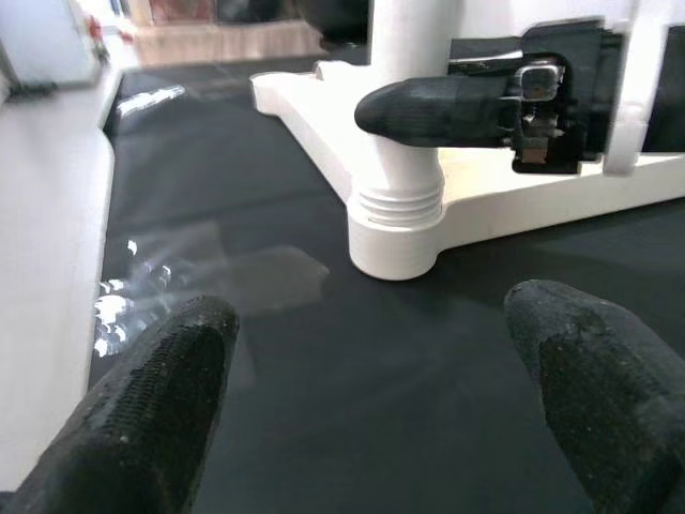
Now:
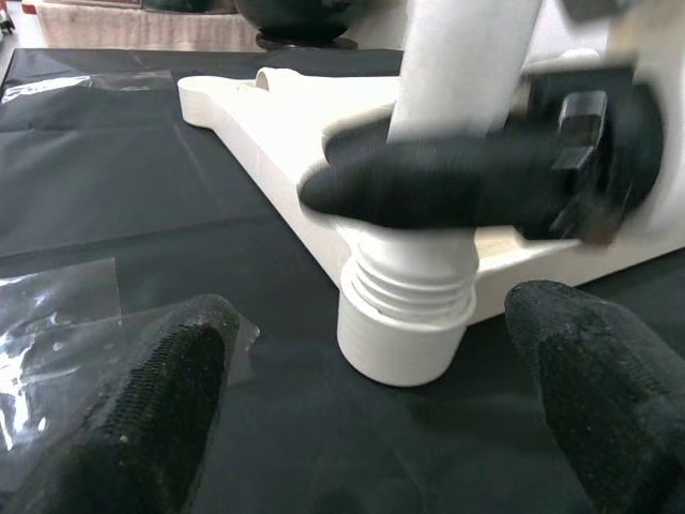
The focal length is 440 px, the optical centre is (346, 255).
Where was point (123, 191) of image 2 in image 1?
[217, 172]
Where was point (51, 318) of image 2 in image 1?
[179, 261]
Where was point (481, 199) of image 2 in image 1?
moved
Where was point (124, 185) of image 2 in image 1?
[218, 168]
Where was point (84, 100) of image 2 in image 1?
[178, 105]
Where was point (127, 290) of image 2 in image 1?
[229, 243]
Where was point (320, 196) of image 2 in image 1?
moved
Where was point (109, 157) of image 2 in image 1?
[204, 148]
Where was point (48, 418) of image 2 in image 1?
hidden
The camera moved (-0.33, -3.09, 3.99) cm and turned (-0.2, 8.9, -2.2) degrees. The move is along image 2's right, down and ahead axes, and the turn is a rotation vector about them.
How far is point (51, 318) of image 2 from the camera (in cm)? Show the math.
Same point in image 1: (179, 261)
Lens distortion: small
Without the rotation = (179, 261) rotated by (0.2, -8.9, 2.2) degrees = (95, 252)
Shift in y = 252 − 318 = -66 px
Pixels from centre = 252 − 255 = -3 px
Depth = (focal length × move down − pixels from centre × move ahead) ÷ shift = (440 × (-3.09) − (-3) × 3.99) ÷ (-66) = (-1359.6 − (-11.97)) ÷ (-66) = -1347.63 ÷ (-66) = 20.4 cm
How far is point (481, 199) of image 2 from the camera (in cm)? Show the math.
Same point in image 1: it moved, so can't triangulate
Depth by eye ≈ 10.4 cm
